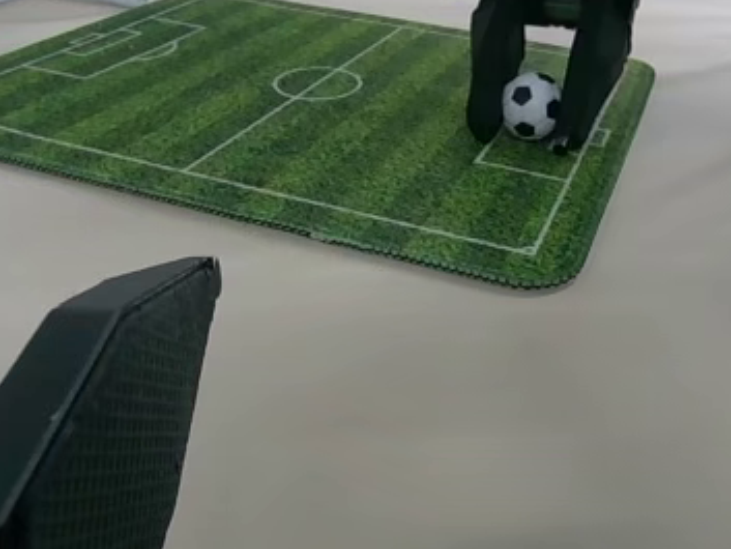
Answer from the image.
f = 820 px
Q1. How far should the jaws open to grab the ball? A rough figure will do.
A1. 2 centimeters.

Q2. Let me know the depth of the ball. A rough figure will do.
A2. 26 centimeters.

